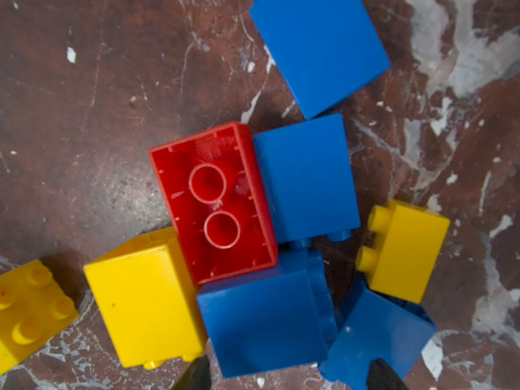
> If the arm carries something sideways from the small blue brick near (302,153) to the yellow lego near (400,259), which direction does it move across the picture, right or left?
Right.
> After trading the spots of the yellow lego near (400,259) and the blue lego near (311,18), which way would the blue lego near (311,18) have moved in the picture, right or left?
Right.
